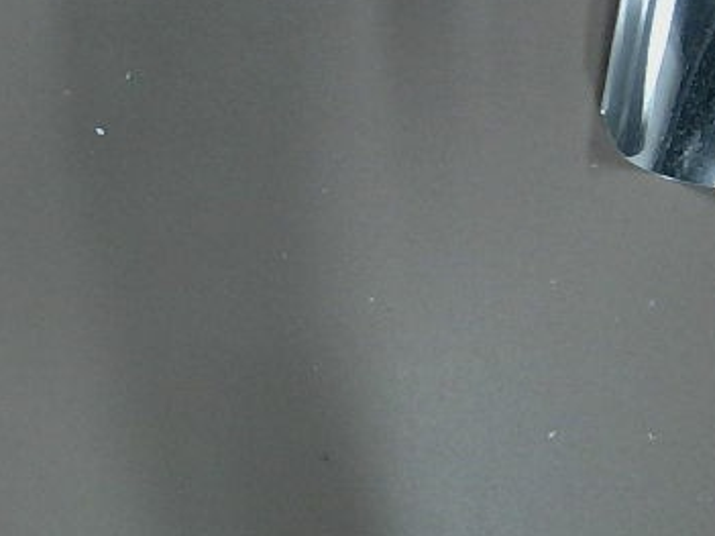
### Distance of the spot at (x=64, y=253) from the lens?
about 354 millimeters

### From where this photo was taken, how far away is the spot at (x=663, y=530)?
about 359 millimeters

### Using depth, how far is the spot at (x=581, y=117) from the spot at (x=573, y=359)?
about 88 millimeters

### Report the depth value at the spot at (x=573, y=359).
about 352 millimeters

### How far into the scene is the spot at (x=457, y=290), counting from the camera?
about 350 millimeters

